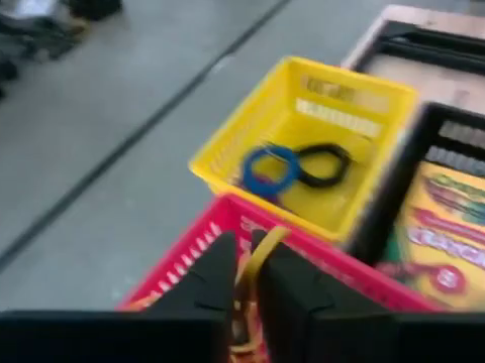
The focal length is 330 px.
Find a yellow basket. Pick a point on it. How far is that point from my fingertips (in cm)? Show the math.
Where the fingertips would meet: at (244, 242), depth ~ 11.0 cm
Yellow basket: at (317, 104), depth ~ 29.6 cm
Ahead = object depth - fingertip depth = 29.6 - 11.0 = 18.6 cm
Right of the fingertips ~ 8.4 cm
Down from the fingertips ~ -9.2 cm
Distance = sqrt(ahead**2 + right**2 + down**2) = sqrt(18.6**2 + 8.4**2 + (-9.2)**2) = 22.4 cm
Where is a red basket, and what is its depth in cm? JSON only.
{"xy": [232, 215], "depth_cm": 20.9}
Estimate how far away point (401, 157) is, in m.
0.213
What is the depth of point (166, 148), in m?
1.467
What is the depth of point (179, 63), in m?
1.842
